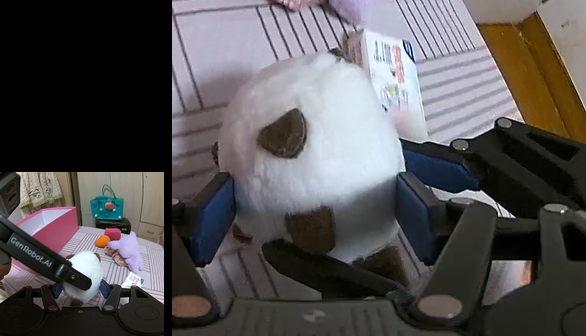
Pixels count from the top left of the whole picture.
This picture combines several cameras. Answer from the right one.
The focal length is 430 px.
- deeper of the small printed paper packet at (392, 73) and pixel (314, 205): the small printed paper packet at (392, 73)
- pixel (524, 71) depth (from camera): 1655 millimeters
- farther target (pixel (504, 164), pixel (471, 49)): pixel (471, 49)
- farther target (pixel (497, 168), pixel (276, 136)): pixel (497, 168)
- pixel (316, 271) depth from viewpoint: 142 millimeters
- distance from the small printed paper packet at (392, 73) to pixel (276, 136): 147 millimeters
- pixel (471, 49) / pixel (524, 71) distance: 1410 millimeters
